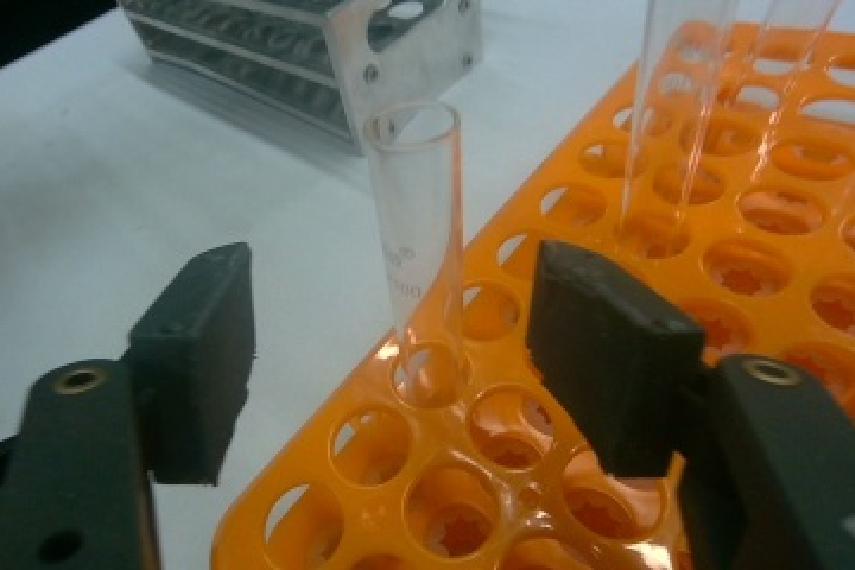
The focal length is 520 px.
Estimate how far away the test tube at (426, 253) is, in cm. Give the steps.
True size ≈ 1.5 cm
Opposite edges: (383, 255), (462, 253)
Apparent size = sqrt((462 - 383)^2 + (255 - 253)^2) = 79 px
Depth = focal length * true size / apparent size = 520 * 1.5 / 79 = 9.9 cm
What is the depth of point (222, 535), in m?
0.11
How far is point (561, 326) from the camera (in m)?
0.09
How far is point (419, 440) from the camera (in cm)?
11.6
